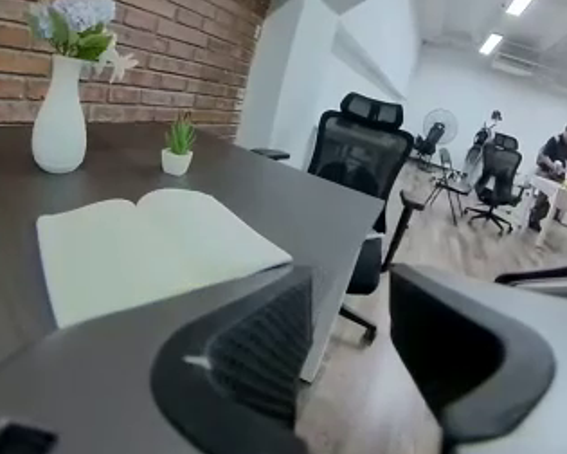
| far object point (319, 262) vs point (301, 317) | point (319, 262) |
| estimated depth of point (355, 121) | 135.6cm |
| point (539, 209) vs point (513, 112) farther | point (513, 112) |
| point (227, 22) camera distance | 93.0cm |
